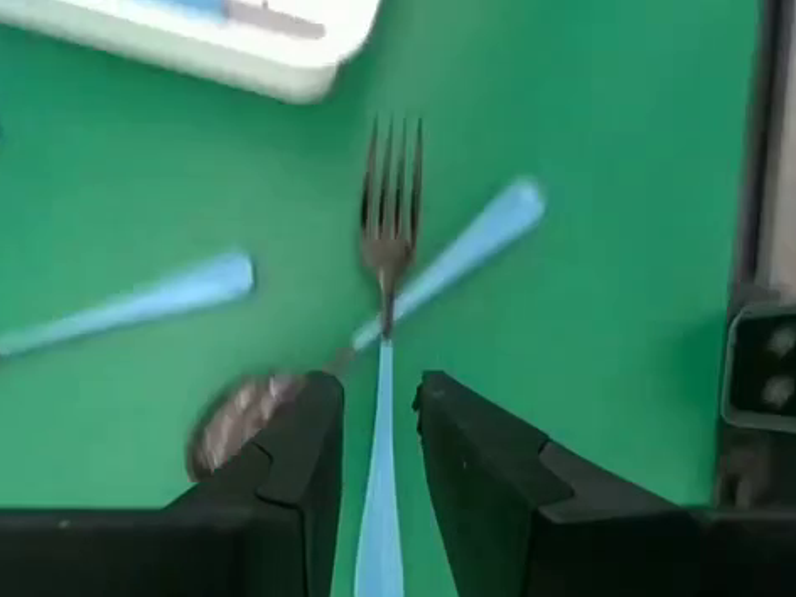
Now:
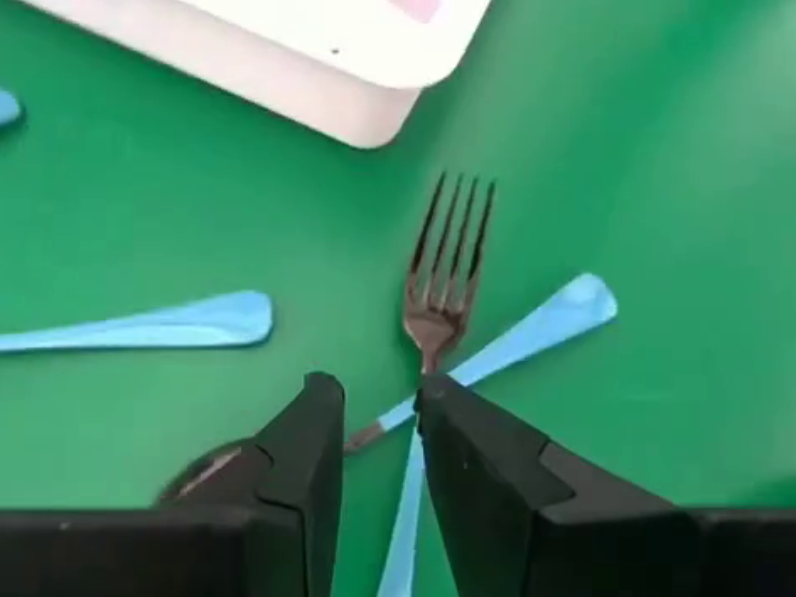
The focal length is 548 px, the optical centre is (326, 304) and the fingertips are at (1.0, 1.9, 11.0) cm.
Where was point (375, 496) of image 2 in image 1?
[355, 415]
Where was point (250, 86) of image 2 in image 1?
[196, 66]
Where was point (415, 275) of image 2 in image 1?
[366, 217]
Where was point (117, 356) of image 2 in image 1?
[135, 328]
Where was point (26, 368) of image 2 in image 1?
[69, 350]
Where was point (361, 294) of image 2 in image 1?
[324, 232]
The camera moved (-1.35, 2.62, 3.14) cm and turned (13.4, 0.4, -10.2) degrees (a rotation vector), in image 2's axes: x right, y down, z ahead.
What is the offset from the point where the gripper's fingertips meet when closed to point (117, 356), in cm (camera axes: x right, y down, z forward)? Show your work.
In image 1: (135, 328)
Lens distortion: small
Without the rotation = (135, 328) rotated by (-13.4, -0.4, 10.2) degrees = (112, 423)
Shift in y = 423 − 356 = 67 px
Pixels from centre = 423 − 304 = 119 px
Depth = (focal length × move down − pixels from centre × move ahead) / shift = (548 × 2.62 − 119 × 3.14) / 67 = (1435.76 − 373.66) / 67 = 1062.1 / 67 = 15.9 cm
Right of the camera = (x − centre x) × depth / focal length = (117 − 326) × 15.9 / 548 = -6.1 cm
Down from the camera = (y − centre y) × depth / focal length = (356 − 304) × 15.9 / 548 = 1.5 cm
From the fingertips = (right, down, depth) − fingertips = (-6.1, 1.5, 15.9) − (1.0, 1.9, 11.0) = (-7.1, -0.4, 4.9) cm
If I closed now, would that point be between the fingertips? no
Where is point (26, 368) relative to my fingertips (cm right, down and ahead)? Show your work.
In image 1: (69, 350)
Lens distortion: small
Without the rotation = (69, 350) rotated by (-13.4, -0.4, 10.2) degrees = (38, 434)
Shift in y = 434 − 368 = 66 px
Pixels from centre = 434 − 304 = 130 px
Depth = (focal length × move down − pixels from centre × move ahead) / shift = (548 × 2.62 − 130 × 3.14) / 66 = (1435.76 − 408.2) / 66 = 1027.56 / 66 = 15.6 cm
Right of the camera = (x − centre x) × depth / focal length = (26 − 326) × 15.6 / 548 = -8.5 cm
Down from the camera = (y − centre y) × depth / focal length = (368 − 304) × 15.6 / 548 = 1.8 cm
From the fingertips = (right, down, depth) − fingertips = (-8.5, 1.8, 15.6) − (1.0, 1.9, 11.0) = (-9.5, -0.1, 4.6) cm
If I closed now, would that point be between the fingertips? no
